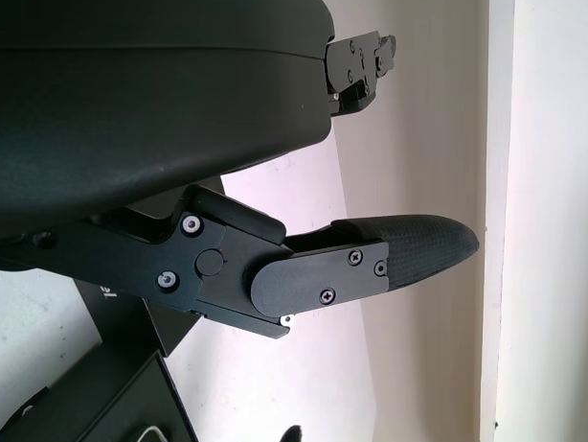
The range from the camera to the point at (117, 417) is 14.8cm.
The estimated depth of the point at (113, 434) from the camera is 14.6cm.
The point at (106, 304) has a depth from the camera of 17.3cm.
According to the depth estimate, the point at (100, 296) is 17.2cm from the camera.
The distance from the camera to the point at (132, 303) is 17.2cm.
